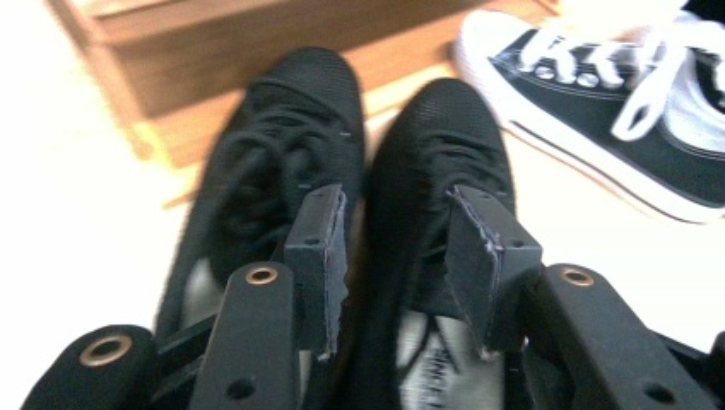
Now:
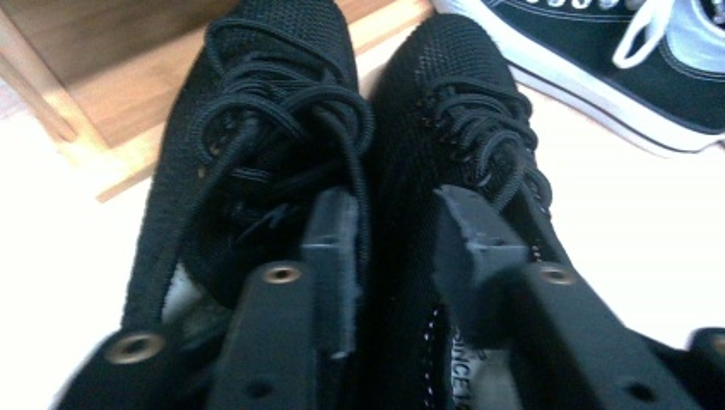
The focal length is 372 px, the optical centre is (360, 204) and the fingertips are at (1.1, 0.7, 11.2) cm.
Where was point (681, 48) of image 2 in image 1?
[680, 127]
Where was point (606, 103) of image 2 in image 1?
[611, 170]
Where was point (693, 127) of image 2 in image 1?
[694, 199]
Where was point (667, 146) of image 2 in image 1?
[671, 215]
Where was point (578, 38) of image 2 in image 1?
[585, 112]
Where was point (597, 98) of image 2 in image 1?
[603, 165]
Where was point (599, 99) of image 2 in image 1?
[605, 167]
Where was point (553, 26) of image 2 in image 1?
[562, 100]
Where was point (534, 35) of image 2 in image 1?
[545, 106]
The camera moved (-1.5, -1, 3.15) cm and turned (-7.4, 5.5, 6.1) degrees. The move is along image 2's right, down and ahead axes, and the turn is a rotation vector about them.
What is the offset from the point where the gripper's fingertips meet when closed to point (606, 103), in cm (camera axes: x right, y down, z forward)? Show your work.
Match in image 1: (611, 170)
Lens distortion: small
Corrected for the turn = (611, 170) rotated by (7.4, -5.5, -6.1) degrees = (560, 100)
Shift in x = 560 - 606 = -46 px
Pixels from centre = 560 - 360 = 200 px
Depth = (focal length * move right - pixels from centre * move ahead) / shift = (372 * (-1.5) - 200 * 3.15) / (-46) = (-558 - 630) / (-46) = -1188 / (-46) = 25.8 cm
Right of the camera ≈ 17.2 cm
Down from the camera ≈ -7.2 cm
Offset = (right, down, depth) - fingertips = (17.2, -7.2, 25.8) - (1.1, 0.7, 11.2) = (16.1, -7.9, 14.6) cm
Between the fingers? no
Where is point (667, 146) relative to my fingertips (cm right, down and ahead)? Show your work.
Match in image 1: (671, 215)
Lens distortion: small
Corrected for the turn = (671, 215) rotated by (7.4, -5.5, -6.1) degrees = (614, 138)
Shift in x = 614 - 667 = -53 px
Pixels from centre = 614 - 360 = 254 px
Depth = (focal length * move right - pixels from centre * move ahead) / shift = (372 * (-1.5) - 254 * 3.15) / (-53) = (-558 - 800.1) / (-53) = -1358.1 / (-53) = 25.6 cm
Right of the camera ≈ 21.4 cm
Down from the camera ≈ -4.1 cm
Offset = (right, down, depth) - fingertips = (21.4, -4.1, 25.6) - (1.1, 0.7, 11.2) = (20.3, -4.8, 14.4) cm
Between the fingers? no
